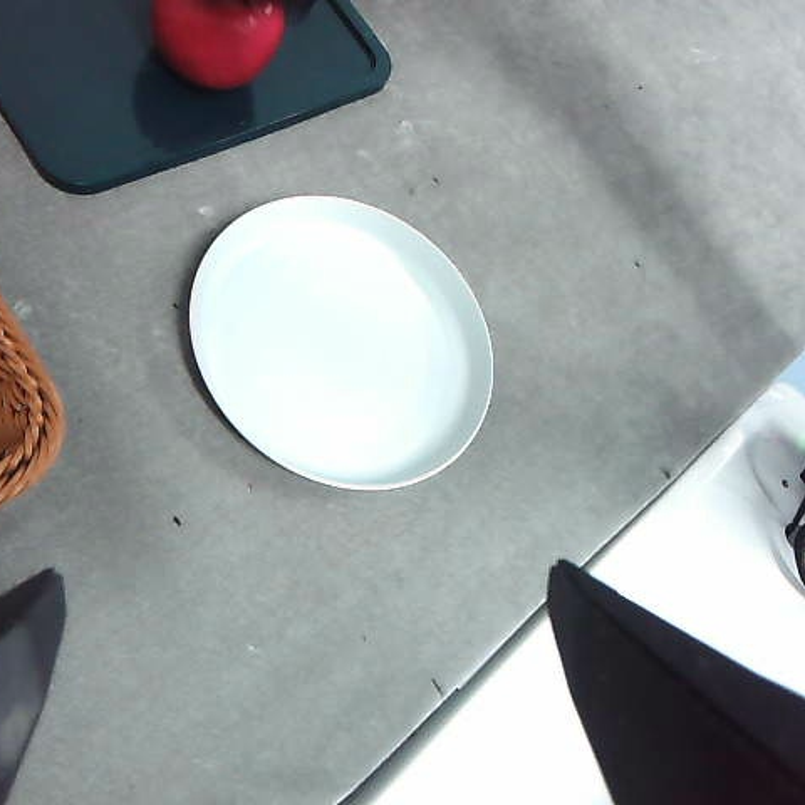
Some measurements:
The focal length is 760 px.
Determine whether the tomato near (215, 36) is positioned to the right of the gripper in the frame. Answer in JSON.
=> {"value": false}
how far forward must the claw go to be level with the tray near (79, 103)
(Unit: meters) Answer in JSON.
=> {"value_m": 0.385}
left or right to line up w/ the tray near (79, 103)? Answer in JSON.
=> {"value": "left"}
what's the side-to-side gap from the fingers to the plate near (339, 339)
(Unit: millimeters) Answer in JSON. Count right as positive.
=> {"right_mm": 17}
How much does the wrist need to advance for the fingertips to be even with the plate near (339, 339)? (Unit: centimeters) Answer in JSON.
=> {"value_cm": 33.4}
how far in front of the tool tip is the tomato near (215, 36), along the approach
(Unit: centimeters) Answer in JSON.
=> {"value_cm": 39.3}
